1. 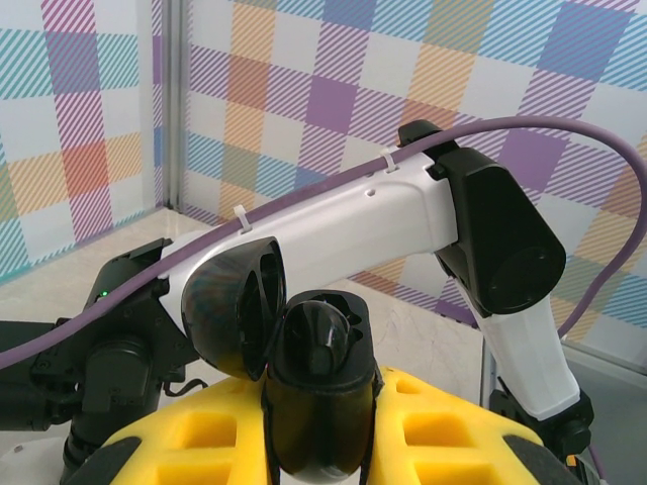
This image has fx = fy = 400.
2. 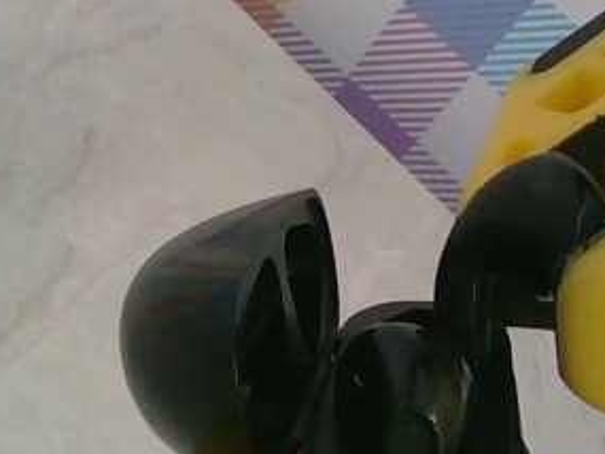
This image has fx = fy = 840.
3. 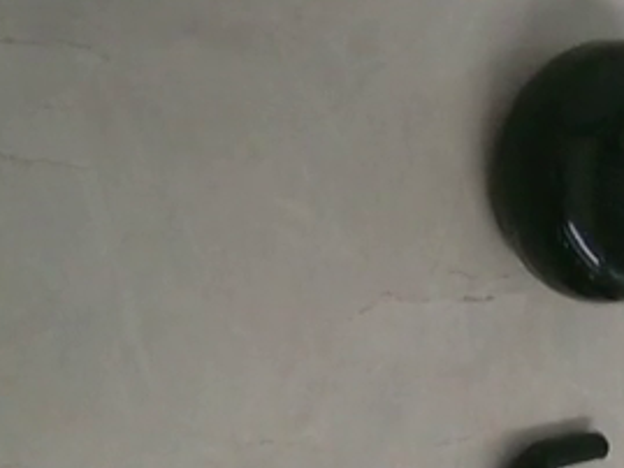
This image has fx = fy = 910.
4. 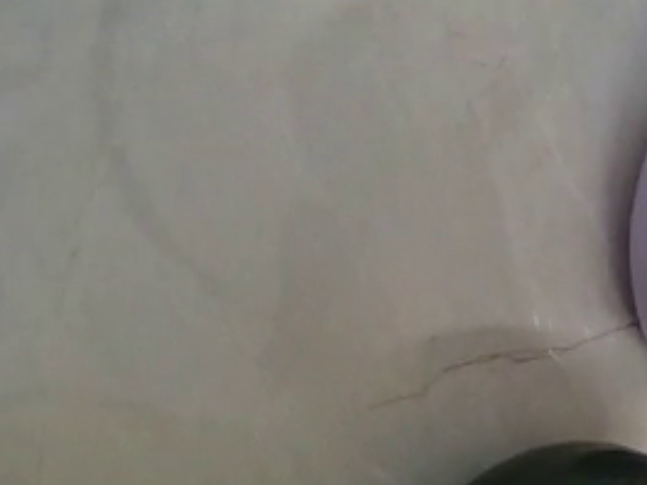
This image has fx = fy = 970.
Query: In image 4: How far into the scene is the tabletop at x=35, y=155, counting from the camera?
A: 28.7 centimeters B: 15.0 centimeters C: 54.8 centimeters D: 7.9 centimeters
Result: D
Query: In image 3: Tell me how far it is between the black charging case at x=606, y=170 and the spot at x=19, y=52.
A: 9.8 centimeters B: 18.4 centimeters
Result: A
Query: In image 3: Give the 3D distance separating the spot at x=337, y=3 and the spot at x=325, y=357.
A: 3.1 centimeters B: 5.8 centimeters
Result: B
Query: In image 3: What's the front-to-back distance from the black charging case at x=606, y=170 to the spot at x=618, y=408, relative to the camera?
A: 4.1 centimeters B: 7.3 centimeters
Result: A
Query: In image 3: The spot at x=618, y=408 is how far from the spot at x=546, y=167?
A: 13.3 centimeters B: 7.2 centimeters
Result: B
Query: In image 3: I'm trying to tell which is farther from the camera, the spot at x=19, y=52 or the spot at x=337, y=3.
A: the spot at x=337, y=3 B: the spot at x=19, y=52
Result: A
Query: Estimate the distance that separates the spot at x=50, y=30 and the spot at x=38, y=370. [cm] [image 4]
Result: 2.6 centimeters.
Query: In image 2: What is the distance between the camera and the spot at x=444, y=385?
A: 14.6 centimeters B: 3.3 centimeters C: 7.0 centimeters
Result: C
